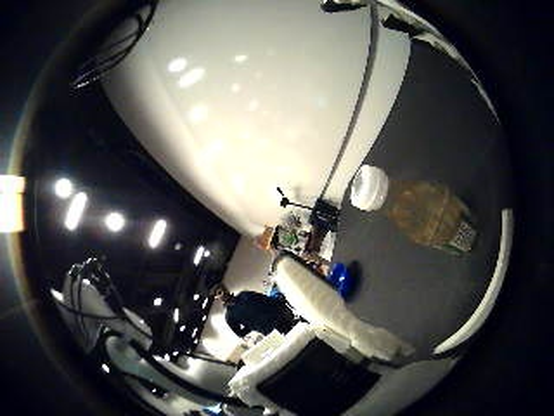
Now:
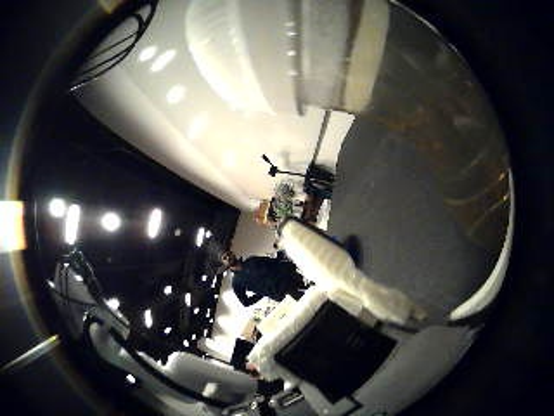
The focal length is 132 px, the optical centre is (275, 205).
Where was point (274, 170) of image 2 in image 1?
[285, 202]
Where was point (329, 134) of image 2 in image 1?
[338, 174]
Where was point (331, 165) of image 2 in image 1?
[338, 201]
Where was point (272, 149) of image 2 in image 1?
[284, 180]
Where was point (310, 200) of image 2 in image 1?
[315, 231]
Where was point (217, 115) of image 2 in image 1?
[241, 146]
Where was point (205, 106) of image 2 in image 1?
[232, 136]
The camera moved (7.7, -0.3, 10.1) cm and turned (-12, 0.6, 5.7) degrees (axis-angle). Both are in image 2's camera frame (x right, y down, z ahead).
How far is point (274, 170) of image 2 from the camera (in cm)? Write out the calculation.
In image 1: (285, 202)
Lens distortion: small
Corrected for the turn = (285, 202) rotated by (12, -0.6, -5.7) degrees = (282, 173)
Disparity in x = 282 − 274 = 8 px, too small to triangulate
Depth by eye ≈ 121.3 cm
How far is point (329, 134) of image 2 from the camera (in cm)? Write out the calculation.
In image 1: (338, 174)
Lens distortion: too large to triangulate
Depth by eye ≈ 74.8 cm
